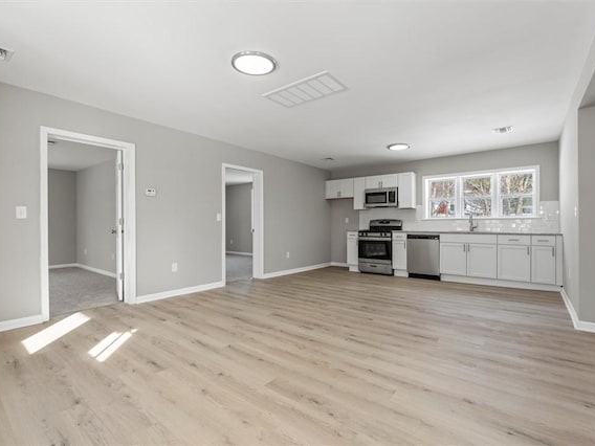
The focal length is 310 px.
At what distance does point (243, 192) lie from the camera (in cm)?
1014

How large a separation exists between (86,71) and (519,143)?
6107mm

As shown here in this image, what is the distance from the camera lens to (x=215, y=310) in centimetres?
366

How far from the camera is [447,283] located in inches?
209

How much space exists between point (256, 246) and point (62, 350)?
3575mm

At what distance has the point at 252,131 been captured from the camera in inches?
179

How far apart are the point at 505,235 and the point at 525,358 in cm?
323

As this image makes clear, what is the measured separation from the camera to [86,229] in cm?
712

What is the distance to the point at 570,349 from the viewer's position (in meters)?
2.42

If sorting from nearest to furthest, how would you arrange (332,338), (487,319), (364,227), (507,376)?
(507,376), (332,338), (487,319), (364,227)

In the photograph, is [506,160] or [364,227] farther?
[364,227]

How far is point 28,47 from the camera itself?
2.46 meters

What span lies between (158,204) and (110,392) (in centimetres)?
283

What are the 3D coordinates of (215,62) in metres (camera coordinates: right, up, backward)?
(-0.69, 1.35, -2.62)

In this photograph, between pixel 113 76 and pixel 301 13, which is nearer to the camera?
pixel 301 13

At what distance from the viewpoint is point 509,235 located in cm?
487

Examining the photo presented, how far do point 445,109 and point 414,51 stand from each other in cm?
144

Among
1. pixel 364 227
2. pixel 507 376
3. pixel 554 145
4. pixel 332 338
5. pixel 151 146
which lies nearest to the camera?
pixel 507 376

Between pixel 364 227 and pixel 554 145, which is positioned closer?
pixel 554 145

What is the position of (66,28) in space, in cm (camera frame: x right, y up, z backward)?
(-162, 136, -221)

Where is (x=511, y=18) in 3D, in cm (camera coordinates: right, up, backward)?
(143, 136, -202)

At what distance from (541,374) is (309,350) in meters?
1.60

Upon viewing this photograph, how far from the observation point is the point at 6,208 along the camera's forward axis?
3.06 m
